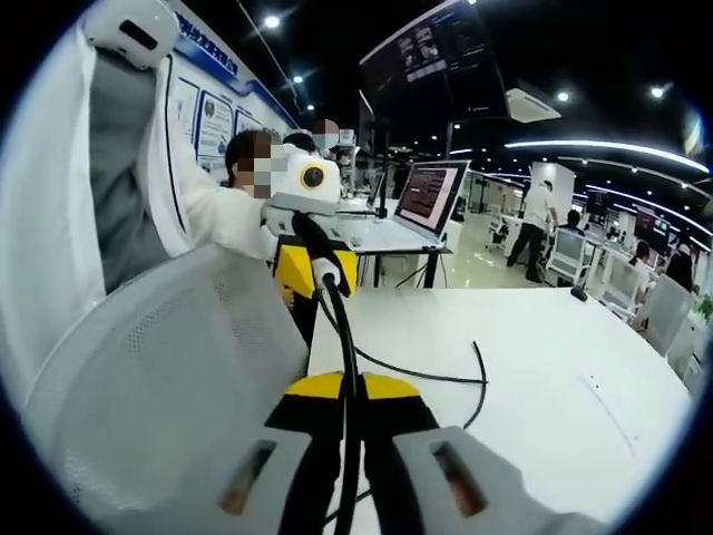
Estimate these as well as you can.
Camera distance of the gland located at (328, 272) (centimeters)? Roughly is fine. 17
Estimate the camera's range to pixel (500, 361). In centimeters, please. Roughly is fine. 38
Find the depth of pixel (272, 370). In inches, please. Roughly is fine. 12
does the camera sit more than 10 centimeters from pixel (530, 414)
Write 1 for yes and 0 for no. 1
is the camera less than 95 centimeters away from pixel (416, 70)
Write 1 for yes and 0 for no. 1
